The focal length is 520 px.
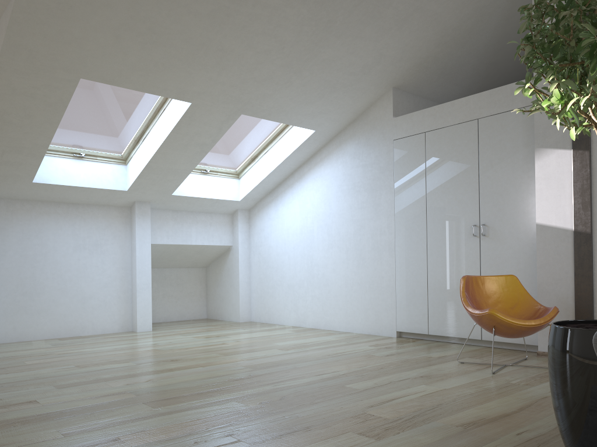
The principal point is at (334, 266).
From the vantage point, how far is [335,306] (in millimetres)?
6597

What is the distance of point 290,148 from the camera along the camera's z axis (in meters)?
6.68

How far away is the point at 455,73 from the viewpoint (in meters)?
5.96

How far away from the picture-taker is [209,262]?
8352mm

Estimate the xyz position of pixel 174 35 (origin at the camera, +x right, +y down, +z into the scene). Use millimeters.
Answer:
(-1341, -1932, 4328)

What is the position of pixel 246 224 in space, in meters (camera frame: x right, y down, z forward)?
(-1.35, -0.63, 7.92)

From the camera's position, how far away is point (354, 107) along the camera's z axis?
6072mm

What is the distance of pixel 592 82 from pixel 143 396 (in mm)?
2976

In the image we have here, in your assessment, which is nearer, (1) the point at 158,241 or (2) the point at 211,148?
(2) the point at 211,148

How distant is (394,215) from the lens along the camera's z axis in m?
5.88

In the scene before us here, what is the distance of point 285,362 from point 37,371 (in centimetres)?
199

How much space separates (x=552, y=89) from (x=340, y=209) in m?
4.62

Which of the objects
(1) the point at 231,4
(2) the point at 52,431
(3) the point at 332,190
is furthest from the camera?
(3) the point at 332,190

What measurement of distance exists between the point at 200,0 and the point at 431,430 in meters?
3.62

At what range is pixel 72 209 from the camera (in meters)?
6.40

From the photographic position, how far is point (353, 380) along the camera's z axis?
3662 mm

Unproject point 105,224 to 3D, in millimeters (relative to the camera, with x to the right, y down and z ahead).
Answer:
(-2946, -542, 6670)

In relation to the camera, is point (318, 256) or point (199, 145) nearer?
point (199, 145)

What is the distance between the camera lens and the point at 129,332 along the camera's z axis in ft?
22.3

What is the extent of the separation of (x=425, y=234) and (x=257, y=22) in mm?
2649

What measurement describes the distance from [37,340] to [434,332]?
15.2ft

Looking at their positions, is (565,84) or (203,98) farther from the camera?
(203,98)

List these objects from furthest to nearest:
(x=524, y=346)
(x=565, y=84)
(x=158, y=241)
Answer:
(x=158, y=241), (x=524, y=346), (x=565, y=84)
